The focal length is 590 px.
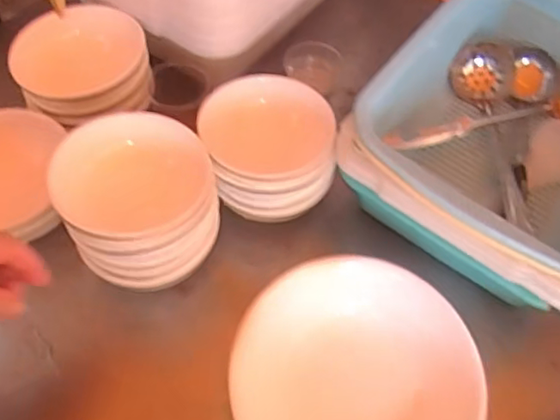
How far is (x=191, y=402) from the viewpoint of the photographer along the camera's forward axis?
1.702 ft

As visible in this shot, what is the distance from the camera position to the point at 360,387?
1.563 feet

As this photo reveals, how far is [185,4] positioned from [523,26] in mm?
369

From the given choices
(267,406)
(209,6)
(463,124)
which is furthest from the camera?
(463,124)

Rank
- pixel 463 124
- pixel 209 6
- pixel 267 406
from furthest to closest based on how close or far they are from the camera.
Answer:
pixel 463 124 > pixel 209 6 > pixel 267 406

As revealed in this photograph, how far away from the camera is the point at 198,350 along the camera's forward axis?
54.2 centimetres

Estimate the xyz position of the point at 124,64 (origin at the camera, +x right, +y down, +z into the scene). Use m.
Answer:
(-0.148, -0.140, 0.557)

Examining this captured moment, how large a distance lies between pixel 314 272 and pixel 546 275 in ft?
0.608

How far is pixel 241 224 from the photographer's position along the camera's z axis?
23.81 inches

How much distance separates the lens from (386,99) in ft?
1.717

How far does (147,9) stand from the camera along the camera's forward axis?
1.901 ft

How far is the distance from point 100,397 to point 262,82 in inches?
12.44

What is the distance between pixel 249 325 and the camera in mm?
484

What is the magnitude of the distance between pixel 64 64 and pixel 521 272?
452 millimetres

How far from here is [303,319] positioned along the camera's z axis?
0.496 metres

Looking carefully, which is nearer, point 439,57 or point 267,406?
point 267,406

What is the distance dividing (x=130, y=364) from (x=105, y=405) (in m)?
0.037

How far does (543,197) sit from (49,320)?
48.5 cm

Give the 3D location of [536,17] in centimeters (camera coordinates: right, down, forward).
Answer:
(28.3, -21.3, 62.2)

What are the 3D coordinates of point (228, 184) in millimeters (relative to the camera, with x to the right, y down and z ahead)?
(-45, -25, 523)

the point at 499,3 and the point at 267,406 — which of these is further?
the point at 499,3

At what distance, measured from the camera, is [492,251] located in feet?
1.527
